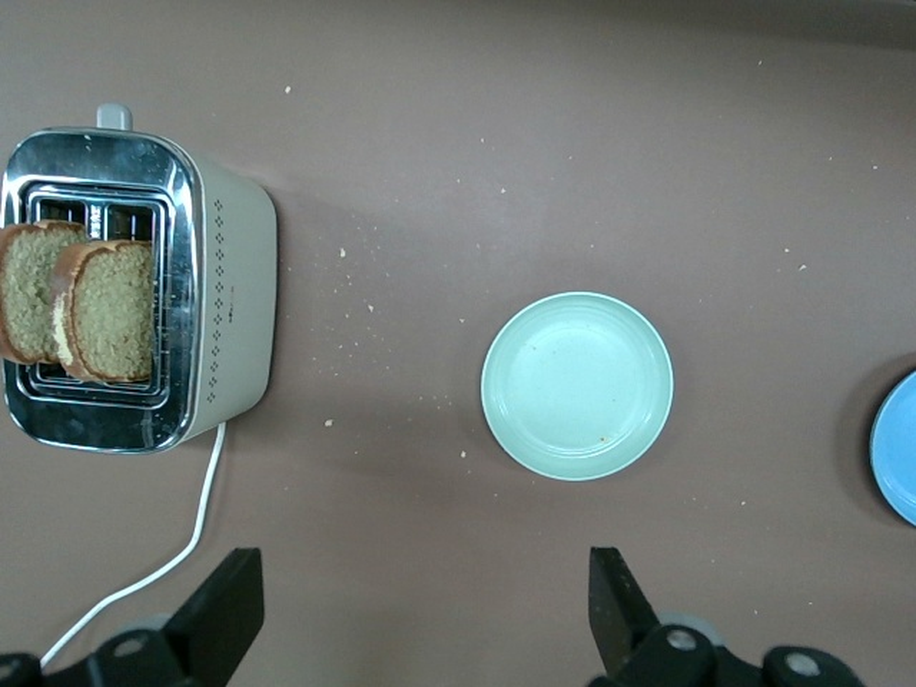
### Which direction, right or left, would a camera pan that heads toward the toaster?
left

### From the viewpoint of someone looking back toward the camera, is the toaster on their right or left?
right

